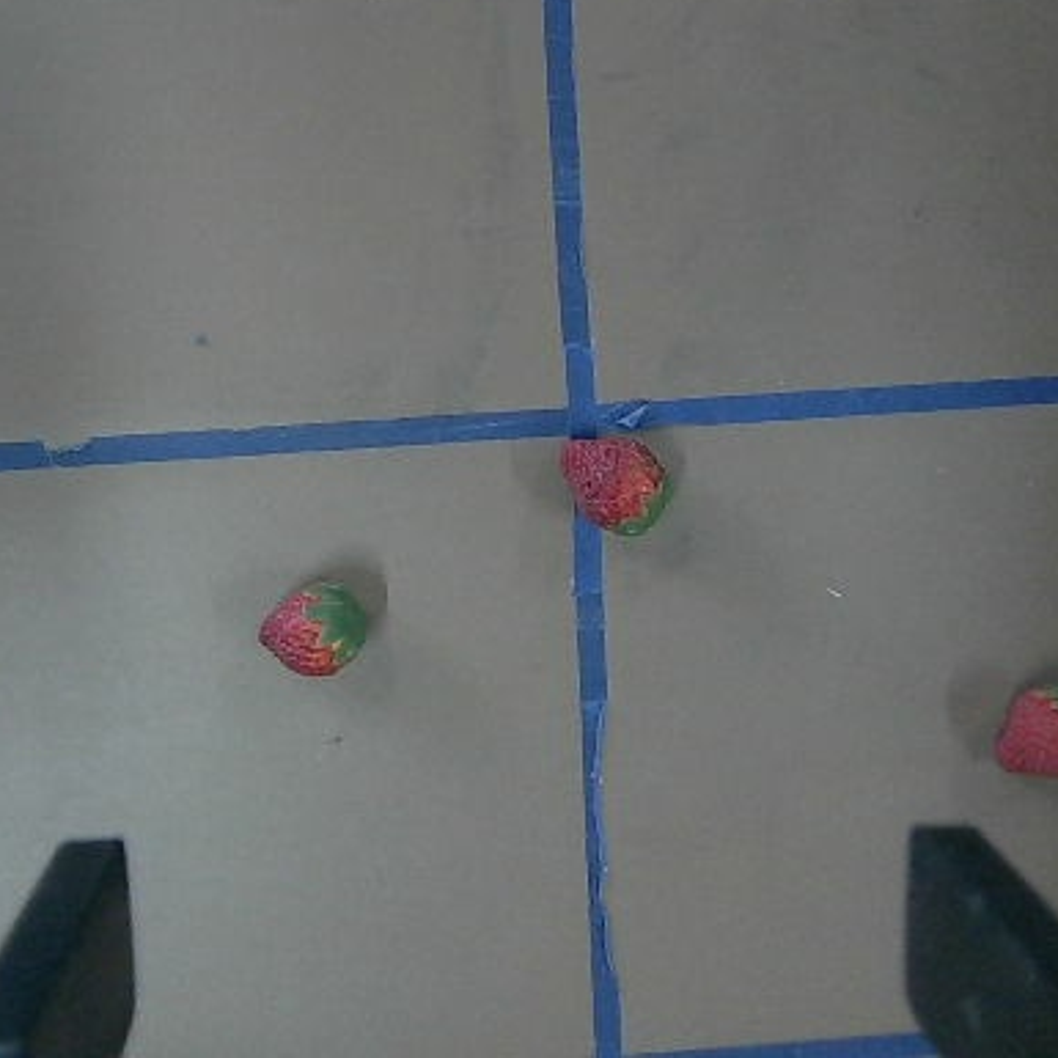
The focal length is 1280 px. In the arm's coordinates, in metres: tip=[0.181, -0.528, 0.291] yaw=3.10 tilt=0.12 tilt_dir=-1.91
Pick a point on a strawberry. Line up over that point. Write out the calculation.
Strawberry: pixel (1048, 740)
Spot straight below the gripper: (429, 573)
Offset right in the picture ~ 0.210 m
Offset up in the picture ~ -0.058 m
Picture right, in the arm's axes = (cos(yaw), sin(yaw)) = (cos(3.10), sin(3.10)) = (-0.999, 0.042)
Picture up, in the arm's axes = (-sin(yaw), cos(yaw)) = (-0.042, -0.999)
Move = offset right * picture right + offset up * picture up = 0.210 * (-0.999, 0.042) + (-0.058) * (-0.042, -0.999) = (-0.207, 0.067) m
Goal = tip + move = (0.181, -0.528) + (-0.207, 0.067) = (-0.026, -0.461) m
Distance to move = sqrt((-0.207)**2 + 0.067**2) = 0.218 m
Lined up to begin with (within 0.02 m)? 0.218 >= 0.02, so no
